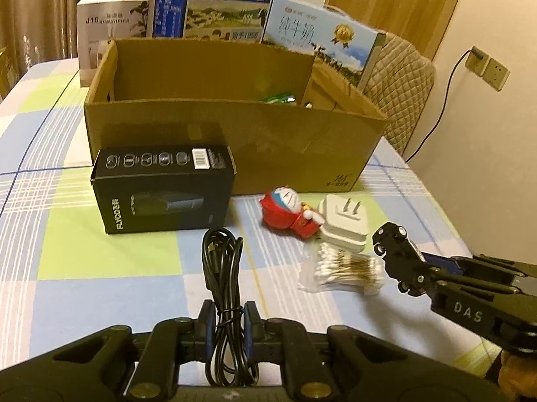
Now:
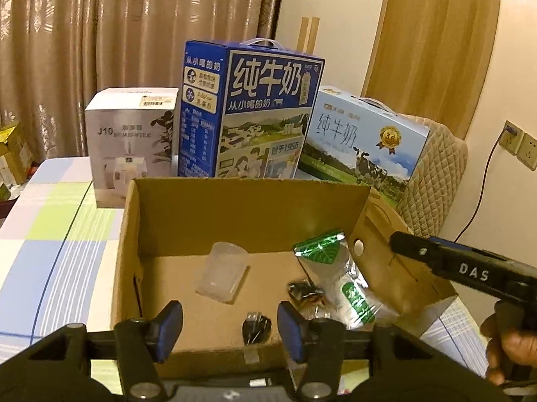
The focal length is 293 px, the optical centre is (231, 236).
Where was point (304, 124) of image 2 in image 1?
[263, 18]
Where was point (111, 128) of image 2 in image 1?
[97, 17]
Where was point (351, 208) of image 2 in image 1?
[299, 73]
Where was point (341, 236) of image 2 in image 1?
[291, 99]
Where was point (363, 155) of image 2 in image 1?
[320, 50]
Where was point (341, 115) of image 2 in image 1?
[300, 17]
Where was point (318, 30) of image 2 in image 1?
out of view
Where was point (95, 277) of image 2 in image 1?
[76, 127]
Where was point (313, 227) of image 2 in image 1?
[265, 87]
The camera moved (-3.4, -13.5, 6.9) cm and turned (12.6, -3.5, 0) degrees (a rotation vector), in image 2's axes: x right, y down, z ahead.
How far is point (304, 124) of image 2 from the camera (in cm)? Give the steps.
Match in image 1: (263, 18)
Lens distortion: too large to triangulate
Depth by eye ≈ 48.8 cm
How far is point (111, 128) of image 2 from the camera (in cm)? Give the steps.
Match in image 1: (97, 17)
Lens distortion: too large to triangulate
Depth by eye ≈ 37.7 cm
